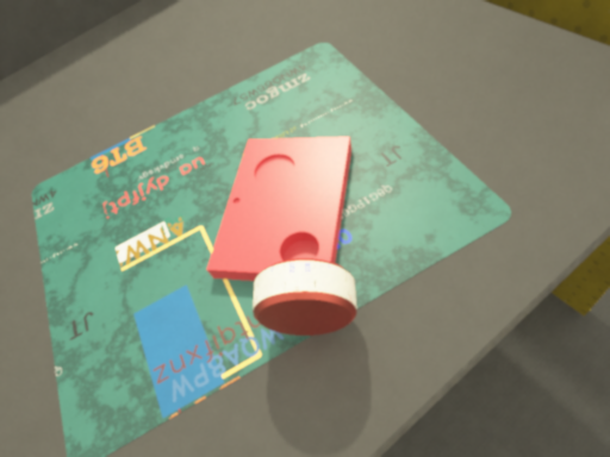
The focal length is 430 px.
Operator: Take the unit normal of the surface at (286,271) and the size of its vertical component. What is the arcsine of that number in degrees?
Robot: 82°
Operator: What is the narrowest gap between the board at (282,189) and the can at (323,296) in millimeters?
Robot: 14 mm
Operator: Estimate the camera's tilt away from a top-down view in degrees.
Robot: 36°
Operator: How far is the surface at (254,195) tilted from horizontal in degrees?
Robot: 0°
